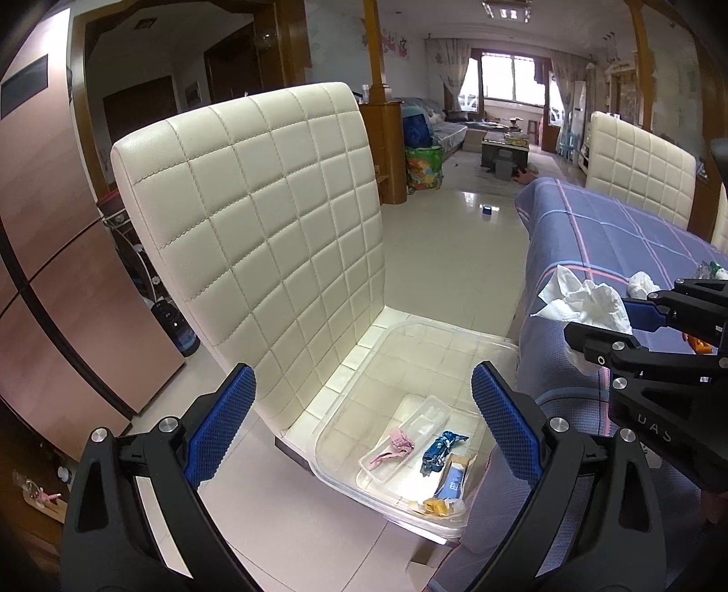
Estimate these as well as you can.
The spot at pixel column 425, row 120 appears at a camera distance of 228.3 centimetres.
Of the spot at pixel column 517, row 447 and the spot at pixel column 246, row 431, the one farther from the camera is the spot at pixel column 246, row 431.
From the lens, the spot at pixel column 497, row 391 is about 8.4 centimetres away.
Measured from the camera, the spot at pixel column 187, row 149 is 21.2 centimetres away.
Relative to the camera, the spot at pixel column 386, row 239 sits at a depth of 183.9 centimetres.
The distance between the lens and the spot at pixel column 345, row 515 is 64.7 centimetres.
